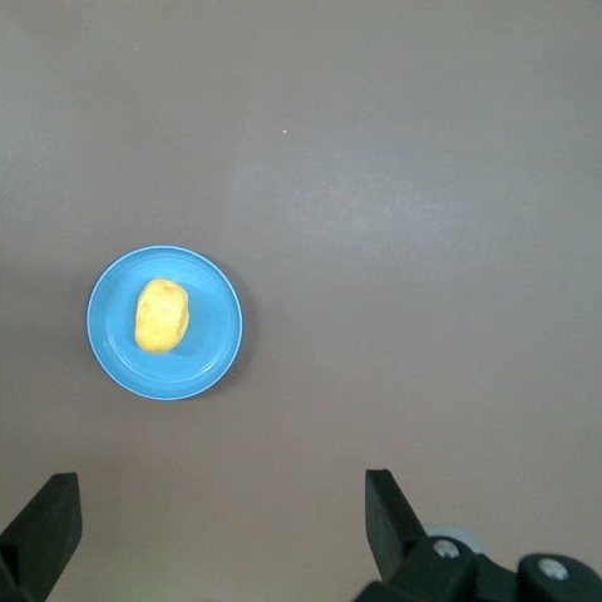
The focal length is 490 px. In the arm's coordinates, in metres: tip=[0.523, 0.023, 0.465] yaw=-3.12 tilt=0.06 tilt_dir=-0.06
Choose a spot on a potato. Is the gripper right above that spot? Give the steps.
Potato: at (161, 315)
Where the gripper would land: (264, 308)
Gap right in the picture ≈ -0.122 m
Gap up in the picture ≈ 0.000 m
Picture right, in the arm's axes = (cos(yaw), sin(yaw)) = (cos(-3.12), sin(-3.12)) = (-1.000, -0.022)
Picture up, in the arm's axes = (-sin(yaw), cos(yaw)) = (0.022, -1.000)
Move = gap right · picture right + gap up · picture up = -0.122 · (-1.000, -0.022) + 0.000 · (0.022, -1.000) = (0.122, 0.003) m
Goal = tip + move = (0.523, 0.023) + (0.122, 0.003) = (0.645, 0.026) m
Length of the move = √(0.122² + 0.003²) = 0.122 m
Lined up (within 0.02 m)? 0.122 ≥ 0.02, so no
